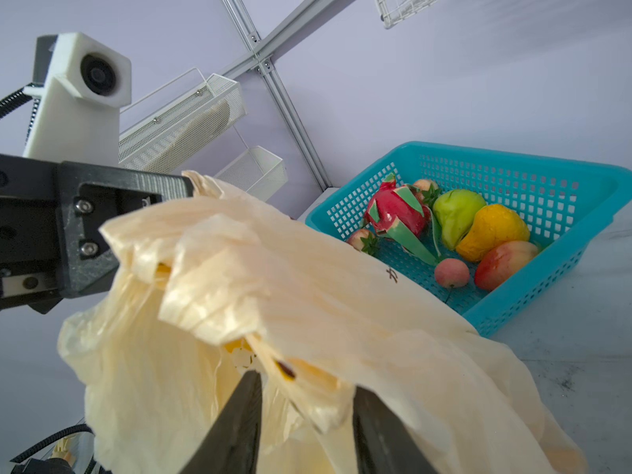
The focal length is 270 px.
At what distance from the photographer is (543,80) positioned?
1.170 feet

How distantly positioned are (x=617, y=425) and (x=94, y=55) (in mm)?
453

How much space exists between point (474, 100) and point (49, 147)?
51.4 cm

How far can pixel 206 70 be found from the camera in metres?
0.615

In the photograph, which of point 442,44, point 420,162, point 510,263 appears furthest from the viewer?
point 420,162

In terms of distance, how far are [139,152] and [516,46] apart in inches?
22.69

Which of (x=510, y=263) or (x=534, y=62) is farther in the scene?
(x=534, y=62)

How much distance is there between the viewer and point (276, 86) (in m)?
0.705

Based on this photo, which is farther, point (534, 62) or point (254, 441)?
point (534, 62)

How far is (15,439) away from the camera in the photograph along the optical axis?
1.753 ft

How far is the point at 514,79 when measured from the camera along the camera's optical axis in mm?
375

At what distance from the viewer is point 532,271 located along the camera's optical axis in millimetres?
242

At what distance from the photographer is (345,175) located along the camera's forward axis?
0.784m

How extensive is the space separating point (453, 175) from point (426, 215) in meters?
0.085

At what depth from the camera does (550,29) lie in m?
0.322

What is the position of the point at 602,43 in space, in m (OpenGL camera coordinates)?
(0.316, 0.200, -0.304)

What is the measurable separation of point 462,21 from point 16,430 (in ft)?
3.507

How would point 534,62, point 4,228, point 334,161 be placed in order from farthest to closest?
point 334,161 → point 534,62 → point 4,228

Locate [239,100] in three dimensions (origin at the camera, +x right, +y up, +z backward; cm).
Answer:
(-15.9, 26.6, -53.8)

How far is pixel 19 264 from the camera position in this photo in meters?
0.125

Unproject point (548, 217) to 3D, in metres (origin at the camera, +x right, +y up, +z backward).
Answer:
(0.287, 0.024, -0.345)

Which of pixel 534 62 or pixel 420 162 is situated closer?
pixel 534 62

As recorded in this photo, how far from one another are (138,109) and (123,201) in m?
0.536
